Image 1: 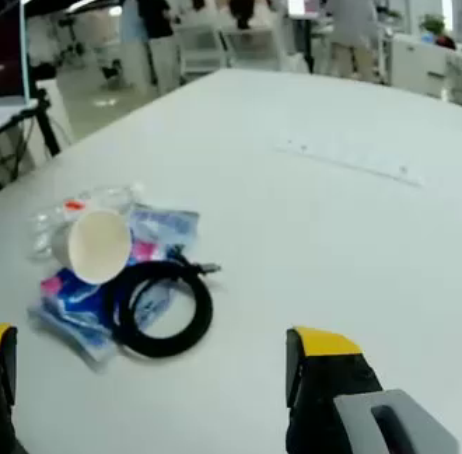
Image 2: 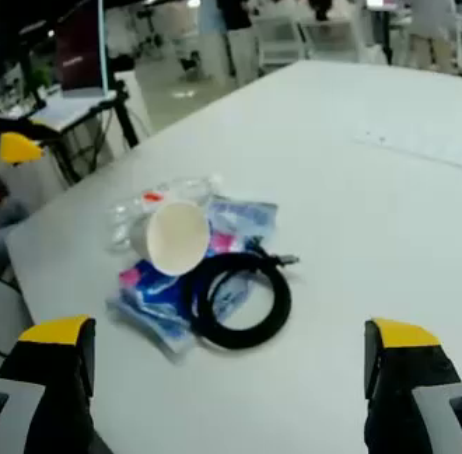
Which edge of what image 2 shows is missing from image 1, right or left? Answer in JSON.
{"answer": "left"}
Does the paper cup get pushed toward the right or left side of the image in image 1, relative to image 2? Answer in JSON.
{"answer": "left"}
